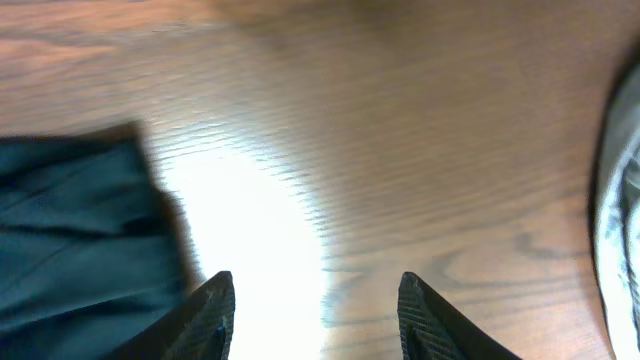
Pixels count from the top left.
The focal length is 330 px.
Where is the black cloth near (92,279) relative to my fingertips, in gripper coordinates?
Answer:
14.7 cm to the left, 7.6 cm down and 9.0 cm forward.
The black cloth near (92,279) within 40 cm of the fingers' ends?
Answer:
Yes.
